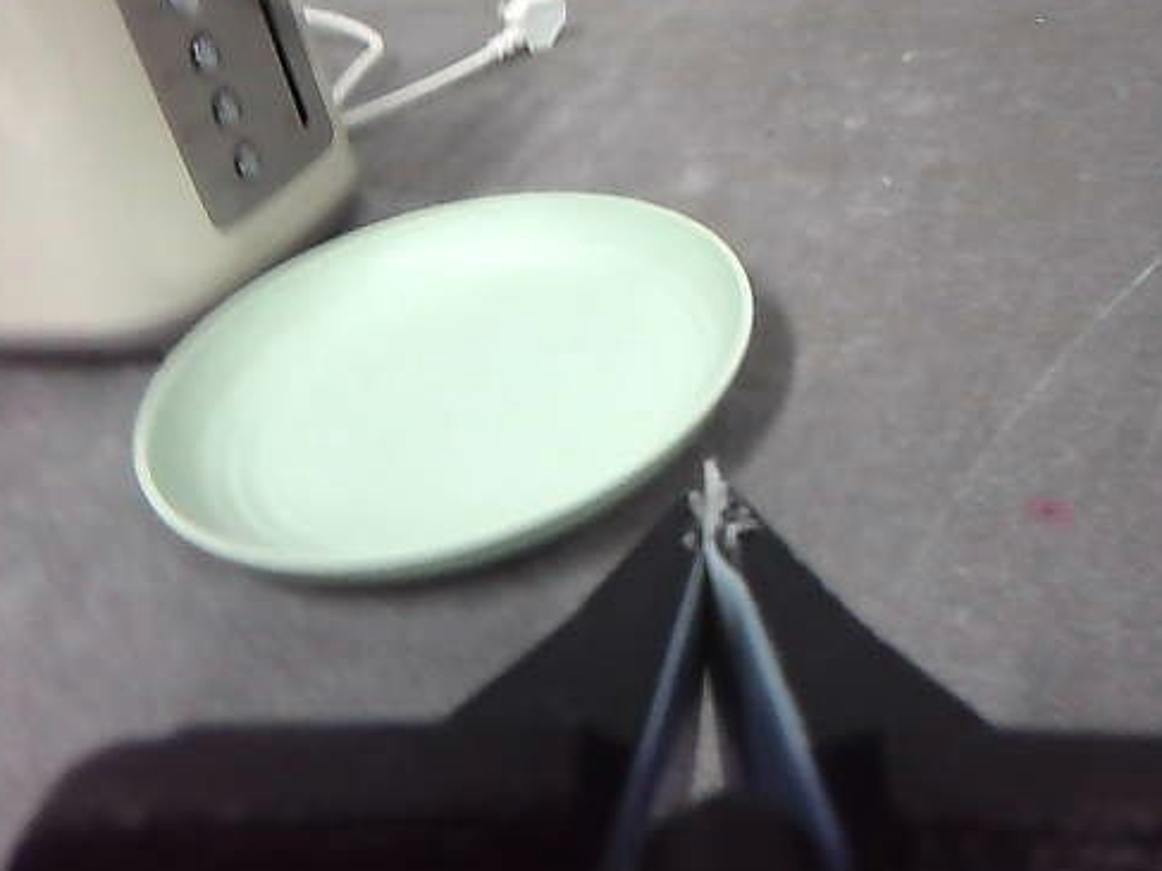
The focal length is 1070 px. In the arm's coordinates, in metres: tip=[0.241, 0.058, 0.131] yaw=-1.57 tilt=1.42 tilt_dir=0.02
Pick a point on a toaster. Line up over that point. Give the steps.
Toaster: at (108, 77)
Where the gripper would land: below the picture
Error right in the picture ≈ -0.199 m
Error up in the picture ≈ 0.244 m
Picture right, in the arm's axes = (cos(yaw), sin(yaw)) = (cos(-1.57), sin(-1.57)) = (0.001, -1.000)
Picture up, in the arm's axes = (-sin(yaw), cos(yaw)) = (1.000, 0.001)
Move = error right × picture right + error up × picture up = -0.199 × (0.001, -1.000) + 0.244 × (1.000, 0.001) = (0.244, 0.199) m
Target = tip + move = (0.241, 0.058) + (0.244, 0.199) = (0.485, 0.257) m
Length of the move = √(0.244² + 0.199²) = 0.315 m
Lined up to begin with (within 0.02 m)? 0.315 ≥ 0.02, so no
